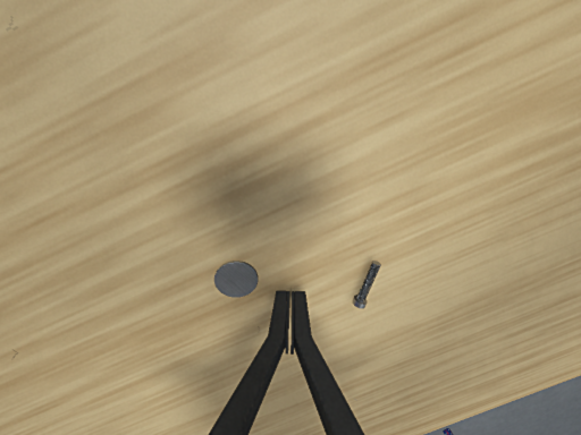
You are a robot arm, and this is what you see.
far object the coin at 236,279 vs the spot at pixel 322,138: coin at 236,279
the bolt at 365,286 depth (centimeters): 13
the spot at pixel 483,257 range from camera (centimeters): 14
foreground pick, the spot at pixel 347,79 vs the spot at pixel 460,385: spot at pixel 347,79
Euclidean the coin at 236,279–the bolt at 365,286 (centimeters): 7
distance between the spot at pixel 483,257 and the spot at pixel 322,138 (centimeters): 12
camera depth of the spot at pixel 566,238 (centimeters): 14
